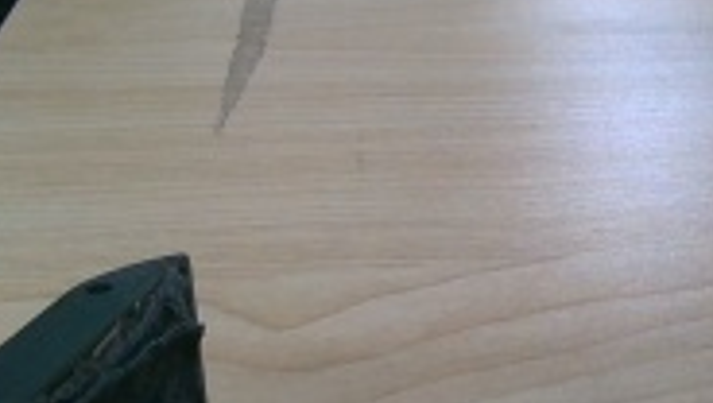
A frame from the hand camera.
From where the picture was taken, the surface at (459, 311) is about 16.4 cm away.
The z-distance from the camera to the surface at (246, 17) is 26.6 cm.
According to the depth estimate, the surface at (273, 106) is 22.7 cm from the camera.
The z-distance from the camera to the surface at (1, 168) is 21.6 cm.
